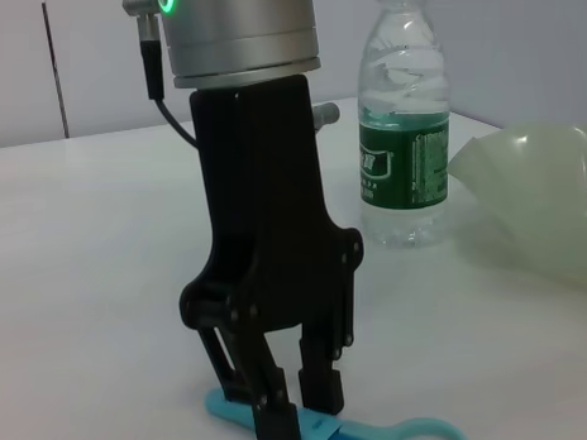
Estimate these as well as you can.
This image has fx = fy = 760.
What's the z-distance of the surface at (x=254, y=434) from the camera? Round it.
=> The surface at (x=254, y=434) is at a depth of 34 cm.
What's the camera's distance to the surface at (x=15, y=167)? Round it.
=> The depth of the surface at (x=15, y=167) is 74 cm.
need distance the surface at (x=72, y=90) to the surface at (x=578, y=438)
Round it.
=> A straight line from the surface at (x=72, y=90) to the surface at (x=578, y=438) would be 66 cm long.
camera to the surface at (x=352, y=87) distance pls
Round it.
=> In this image, the depth of the surface at (x=352, y=87) is roughly 95 cm.
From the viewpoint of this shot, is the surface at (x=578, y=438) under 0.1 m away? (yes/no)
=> no
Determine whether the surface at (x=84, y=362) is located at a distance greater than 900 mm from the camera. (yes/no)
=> no
